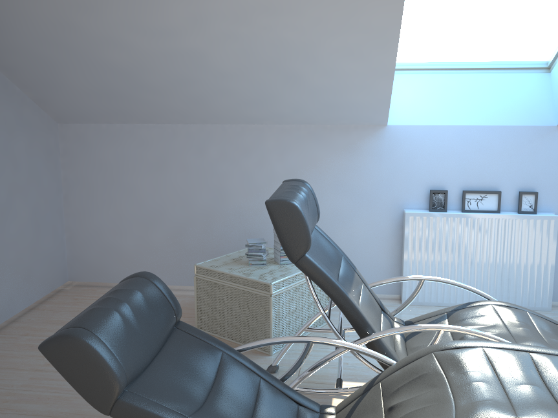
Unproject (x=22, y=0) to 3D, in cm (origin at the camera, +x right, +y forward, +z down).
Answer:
(-153, 340, -124)

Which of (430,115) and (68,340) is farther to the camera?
(430,115)

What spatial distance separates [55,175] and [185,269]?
4.67ft

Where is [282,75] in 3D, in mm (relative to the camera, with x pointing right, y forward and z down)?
(28, 4059, -948)

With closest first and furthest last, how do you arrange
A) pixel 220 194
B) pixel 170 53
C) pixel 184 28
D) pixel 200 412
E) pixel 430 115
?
1. pixel 200 412
2. pixel 184 28
3. pixel 170 53
4. pixel 430 115
5. pixel 220 194

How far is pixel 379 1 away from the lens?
3.20 m

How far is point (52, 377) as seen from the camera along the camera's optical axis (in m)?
3.61

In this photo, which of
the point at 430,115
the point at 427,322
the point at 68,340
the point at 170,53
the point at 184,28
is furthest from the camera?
the point at 430,115

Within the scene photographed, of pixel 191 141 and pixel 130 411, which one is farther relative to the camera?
pixel 191 141

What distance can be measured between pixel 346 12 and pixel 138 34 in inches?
53.0

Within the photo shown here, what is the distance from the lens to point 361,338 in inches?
109

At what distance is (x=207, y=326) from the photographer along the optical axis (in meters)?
4.27

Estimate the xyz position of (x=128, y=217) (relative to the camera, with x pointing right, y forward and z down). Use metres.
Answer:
(-1.36, 5.18, 0.08)

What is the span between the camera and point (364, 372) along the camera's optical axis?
145 inches

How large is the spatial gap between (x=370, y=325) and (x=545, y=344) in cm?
87

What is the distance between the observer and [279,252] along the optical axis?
424 centimetres

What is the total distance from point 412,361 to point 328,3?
2.01 metres

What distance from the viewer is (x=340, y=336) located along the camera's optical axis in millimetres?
2846

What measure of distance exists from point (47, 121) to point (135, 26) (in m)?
1.77

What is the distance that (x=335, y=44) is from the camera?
364 centimetres

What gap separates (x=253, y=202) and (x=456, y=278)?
182cm

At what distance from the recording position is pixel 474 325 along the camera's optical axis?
3145mm

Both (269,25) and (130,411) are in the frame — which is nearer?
(130,411)
